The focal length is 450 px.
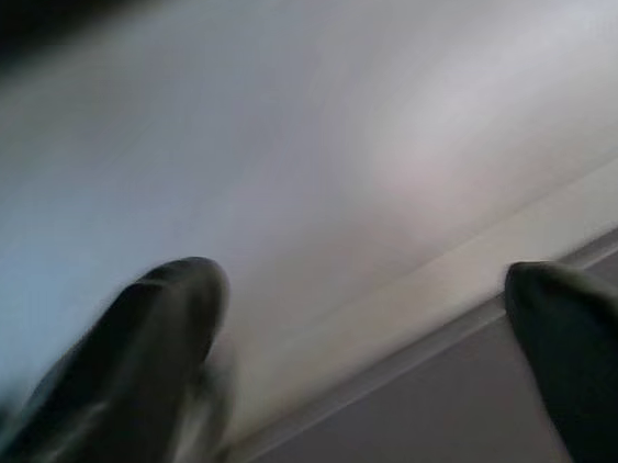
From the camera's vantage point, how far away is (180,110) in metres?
0.699

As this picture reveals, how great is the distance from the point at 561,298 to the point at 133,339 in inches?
2.84

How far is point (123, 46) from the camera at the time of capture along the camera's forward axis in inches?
27.94

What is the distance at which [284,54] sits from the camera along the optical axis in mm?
710

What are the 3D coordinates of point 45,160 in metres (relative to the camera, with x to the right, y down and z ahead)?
(-0.418, -0.112, 0.698)

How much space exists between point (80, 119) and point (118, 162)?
0.096 meters

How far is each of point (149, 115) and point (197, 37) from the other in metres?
0.147

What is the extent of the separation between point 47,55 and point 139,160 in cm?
23.7

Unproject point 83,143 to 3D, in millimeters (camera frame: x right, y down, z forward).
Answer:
(-356, -140, 698)

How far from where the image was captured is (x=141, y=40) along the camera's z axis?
27.98 inches

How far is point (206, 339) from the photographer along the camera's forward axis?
94 mm

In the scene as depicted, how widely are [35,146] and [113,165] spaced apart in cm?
13.2

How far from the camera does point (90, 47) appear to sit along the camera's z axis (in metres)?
0.710

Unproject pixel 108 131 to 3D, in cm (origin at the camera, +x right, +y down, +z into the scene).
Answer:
(-31.8, -15.9, 69.8)

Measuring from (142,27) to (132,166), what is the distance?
22.7cm

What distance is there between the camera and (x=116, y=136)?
2.287 feet

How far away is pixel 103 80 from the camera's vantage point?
2.313 feet

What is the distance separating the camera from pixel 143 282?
0.076 meters
